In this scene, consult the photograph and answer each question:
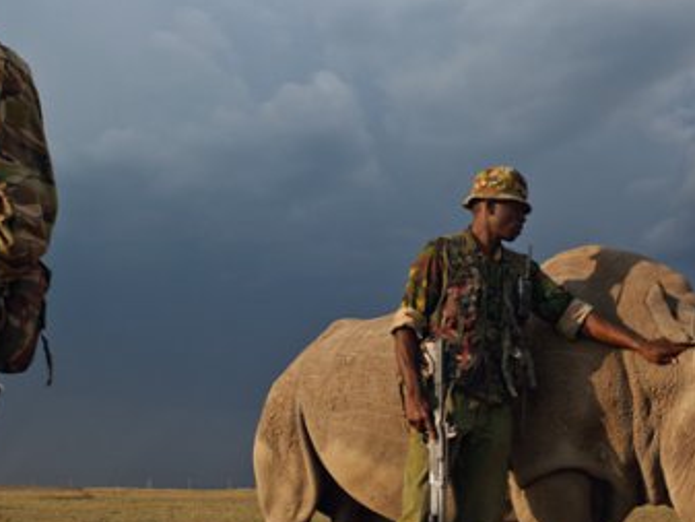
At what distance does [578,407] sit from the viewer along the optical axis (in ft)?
22.2

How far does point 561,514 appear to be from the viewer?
6.69 metres

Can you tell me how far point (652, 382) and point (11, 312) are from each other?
4464mm

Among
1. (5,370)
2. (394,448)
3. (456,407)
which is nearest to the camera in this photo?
(5,370)

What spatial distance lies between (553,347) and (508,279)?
2.11ft

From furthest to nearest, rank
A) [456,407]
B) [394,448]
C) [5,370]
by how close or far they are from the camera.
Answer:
1. [394,448]
2. [456,407]
3. [5,370]

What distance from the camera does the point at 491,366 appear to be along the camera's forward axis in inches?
252

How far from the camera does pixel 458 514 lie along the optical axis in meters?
6.37

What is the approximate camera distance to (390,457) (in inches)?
312

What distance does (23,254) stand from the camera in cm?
331

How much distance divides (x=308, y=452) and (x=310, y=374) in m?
0.64

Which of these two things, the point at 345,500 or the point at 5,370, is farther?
the point at 345,500

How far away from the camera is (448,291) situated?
6534 millimetres

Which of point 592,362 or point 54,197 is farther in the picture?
point 592,362

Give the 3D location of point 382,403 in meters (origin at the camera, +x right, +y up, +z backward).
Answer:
(0.26, -1.05, -8.08)

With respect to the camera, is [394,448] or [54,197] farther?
[394,448]

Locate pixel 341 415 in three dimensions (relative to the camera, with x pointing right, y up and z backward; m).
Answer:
(-0.05, -1.18, -8.36)

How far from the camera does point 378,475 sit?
8005 millimetres

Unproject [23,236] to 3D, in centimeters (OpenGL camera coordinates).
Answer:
(-98, 8, -330)

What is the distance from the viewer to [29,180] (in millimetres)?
3417

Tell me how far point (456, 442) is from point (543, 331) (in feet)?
3.82

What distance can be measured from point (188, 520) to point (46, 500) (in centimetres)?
1120

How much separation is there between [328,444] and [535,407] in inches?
84.0
